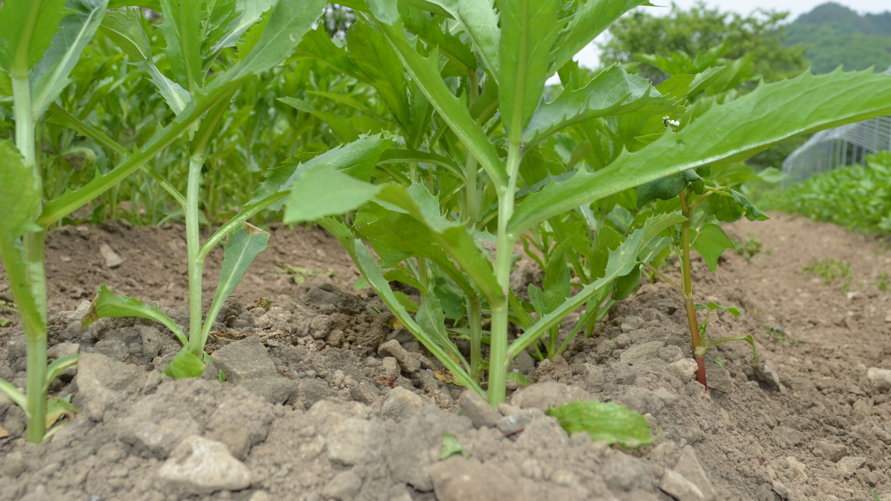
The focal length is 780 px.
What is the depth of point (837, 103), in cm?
39.0
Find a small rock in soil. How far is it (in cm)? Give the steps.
Location: (202, 469)
Opposite edges: (159, 468), (249, 470)
Size in pixels = sqrt((249 - 159)^2 + (470 - 468)^2) = 90 px
Physical size ≈ 4.2 cm
Distance from the camera = focal length * physical size / size in pixels = 780 * 4.2 / 90 = 36.4 cm
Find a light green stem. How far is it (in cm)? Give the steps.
Location: (32, 278)
Opposite edges: (21, 79), (39, 439)
Size in pixels = sqrt((39 - 21)^2 + (439 - 79)^2) = 360 px
Physical size ≈ 18.0 cm
Distance from the camera = focal length * physical size / size in pixels = 780 * 18.0 / 360 = 39.0 cm
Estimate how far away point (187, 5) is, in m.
0.463
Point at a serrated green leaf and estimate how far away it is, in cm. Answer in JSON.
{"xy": [738, 132], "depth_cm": 39.9}
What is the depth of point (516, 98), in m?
0.439
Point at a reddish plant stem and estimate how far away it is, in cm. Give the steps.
Location: (690, 292)
Opposite edges: (681, 191), (704, 388)
Size in pixels = sqrt((704 - 681)^2 + (388 - 191)^2) = 198 px
Physical size ≈ 13.9 cm
Distance from the camera = focal length * physical size / size in pixels = 780 * 13.9 / 198 = 54.8 cm
